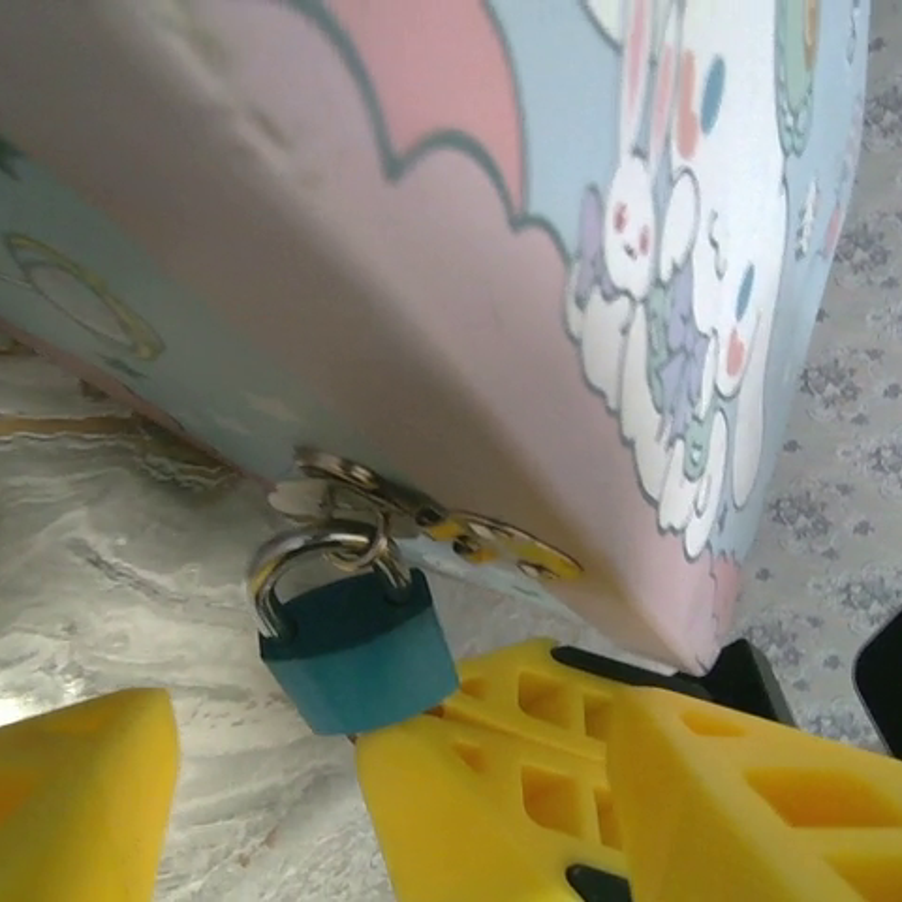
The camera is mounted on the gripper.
Relative to where the gripper currently aims, the small teal-blue metal padlock located at 357,649 lies 0.2 inches to the left and 0.1 inches up.
The vertical component of the brass-coloured hasp located at 419,517's offset from the gripper axis, in the wrist image, is 1.0 inches up.
Projected onto the approach axis, the distance from the fingertips to the brass-coloured hasp located at 419,517 comes to 0.4 inches.
